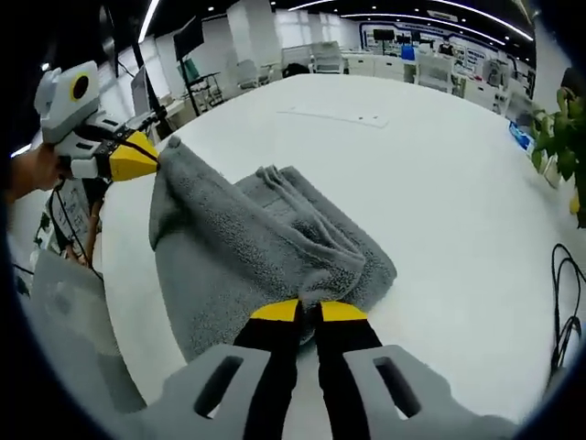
[INFO] range to pixel (x=261, y=266) (mm): 127
[INFO] farther of pixel (x=196, y=206) and pixel (x=396, y=142): pixel (x=396, y=142)
[INFO] distance from pixel (x=291, y=50) to pixel (x=196, y=206) (mm): 3059
[INFO] camera range to pixel (x=160, y=207) (mm): 138
[INFO] depth excess of pixel (x=146, y=227) over pixel (x=405, y=288) (mm): 111
[INFO] depth to pixel (x=291, y=50) (mm): 2067
